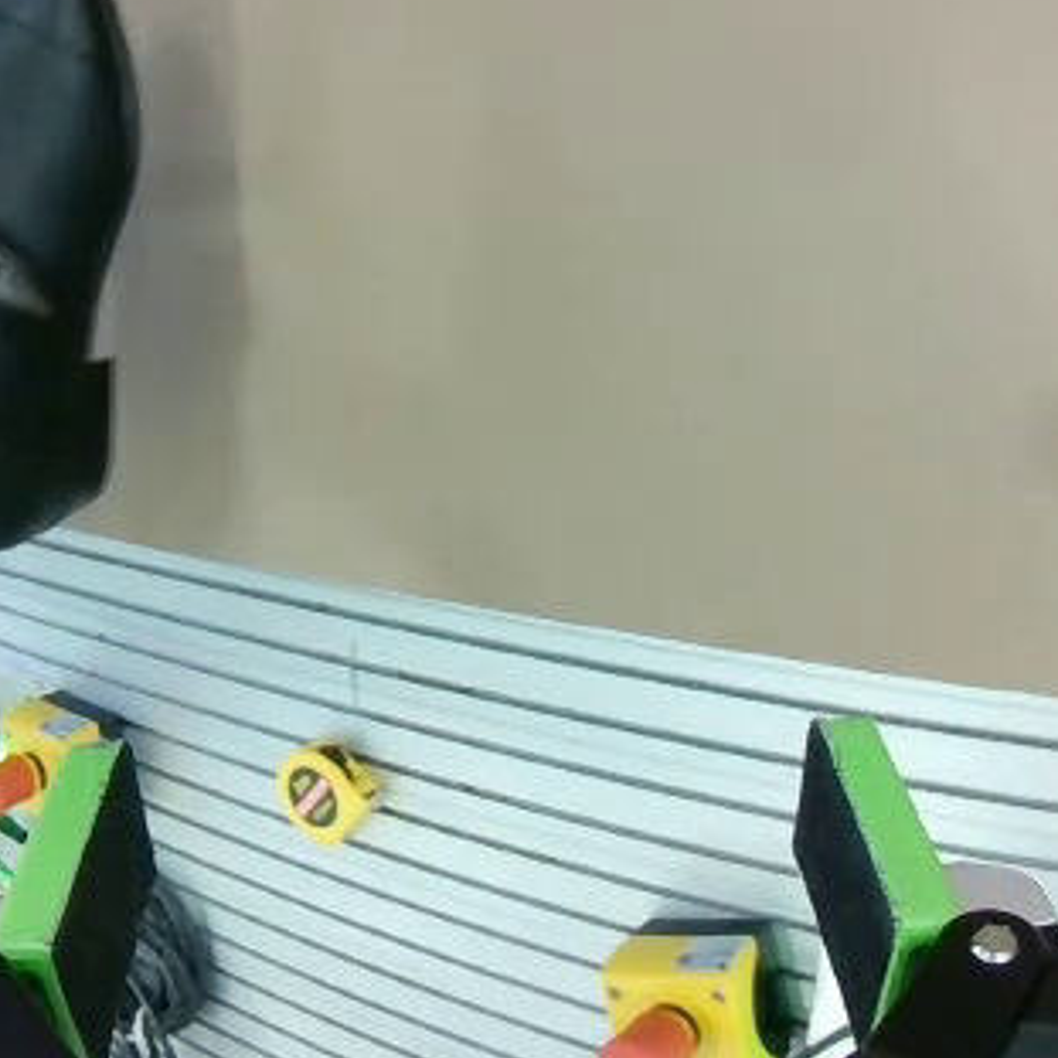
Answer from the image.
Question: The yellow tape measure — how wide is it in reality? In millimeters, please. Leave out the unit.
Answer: 58

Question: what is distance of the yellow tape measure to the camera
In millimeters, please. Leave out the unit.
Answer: 705

